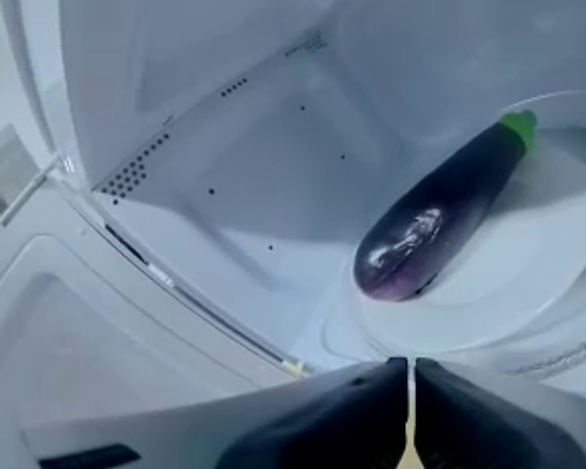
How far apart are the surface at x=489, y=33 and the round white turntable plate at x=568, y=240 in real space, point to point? About 188 mm.
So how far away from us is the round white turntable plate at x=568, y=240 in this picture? 114 mm, roughly.
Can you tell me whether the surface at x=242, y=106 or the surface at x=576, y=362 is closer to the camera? I'd say the surface at x=576, y=362.
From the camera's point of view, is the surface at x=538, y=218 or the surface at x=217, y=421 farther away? I think the surface at x=538, y=218.
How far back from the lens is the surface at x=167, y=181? That's 217 mm.
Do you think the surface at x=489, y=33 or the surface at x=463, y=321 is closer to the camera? The surface at x=463, y=321 sits closer.
